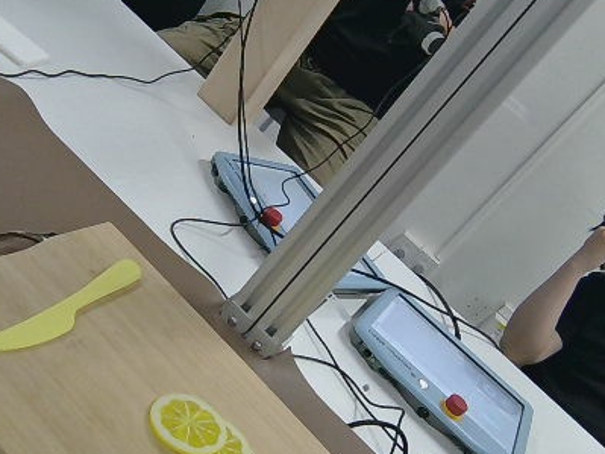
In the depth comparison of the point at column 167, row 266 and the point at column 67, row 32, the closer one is the point at column 167, row 266.
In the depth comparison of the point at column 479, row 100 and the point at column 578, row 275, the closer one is the point at column 479, row 100.
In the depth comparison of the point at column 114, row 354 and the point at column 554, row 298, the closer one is the point at column 114, row 354.
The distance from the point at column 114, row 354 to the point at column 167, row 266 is sixteen centimetres.
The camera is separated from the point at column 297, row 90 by one hundred sixty-one centimetres.
